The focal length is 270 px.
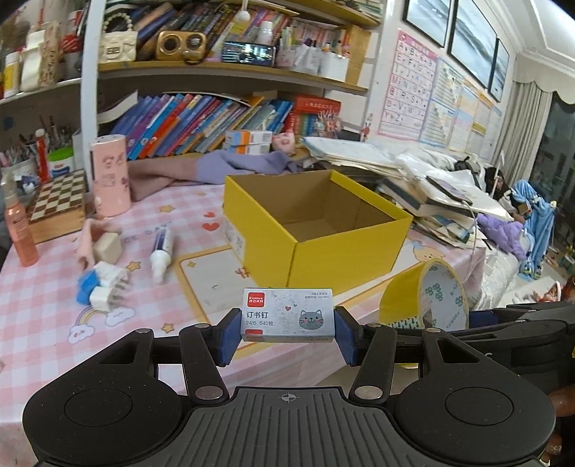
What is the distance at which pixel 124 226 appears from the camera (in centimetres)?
46.7

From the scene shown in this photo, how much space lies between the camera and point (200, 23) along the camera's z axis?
57.3cm

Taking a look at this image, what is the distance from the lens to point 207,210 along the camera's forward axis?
1.859 feet

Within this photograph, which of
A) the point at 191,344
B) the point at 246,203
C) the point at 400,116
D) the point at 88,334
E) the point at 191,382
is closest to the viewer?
the point at 191,382

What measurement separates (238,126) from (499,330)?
0.851 m

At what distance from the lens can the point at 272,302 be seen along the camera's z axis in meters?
0.146

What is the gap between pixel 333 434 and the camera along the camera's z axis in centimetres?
4.5

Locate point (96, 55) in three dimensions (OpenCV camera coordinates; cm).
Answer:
(-44.4, -42.1, 41.2)

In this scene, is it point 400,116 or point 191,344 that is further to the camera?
point 400,116

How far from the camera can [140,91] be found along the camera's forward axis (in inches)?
27.32

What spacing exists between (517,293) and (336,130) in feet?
7.269

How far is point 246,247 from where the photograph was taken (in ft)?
1.324

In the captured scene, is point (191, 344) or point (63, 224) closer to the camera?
point (191, 344)

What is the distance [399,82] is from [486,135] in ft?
6.211

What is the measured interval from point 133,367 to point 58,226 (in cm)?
51.6

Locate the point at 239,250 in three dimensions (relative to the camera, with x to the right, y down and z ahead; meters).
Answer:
(-0.077, 0.027, 0.430)

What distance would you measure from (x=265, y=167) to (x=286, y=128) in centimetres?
20.0

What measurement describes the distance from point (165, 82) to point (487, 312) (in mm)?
953

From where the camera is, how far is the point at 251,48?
25.70 inches

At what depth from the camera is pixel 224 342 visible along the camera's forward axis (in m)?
0.101

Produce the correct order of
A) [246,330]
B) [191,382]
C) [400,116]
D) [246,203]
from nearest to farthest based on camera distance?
[191,382], [246,330], [246,203], [400,116]

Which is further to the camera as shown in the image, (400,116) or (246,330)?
(400,116)

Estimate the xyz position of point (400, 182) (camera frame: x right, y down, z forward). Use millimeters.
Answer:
(321, -148, 724)
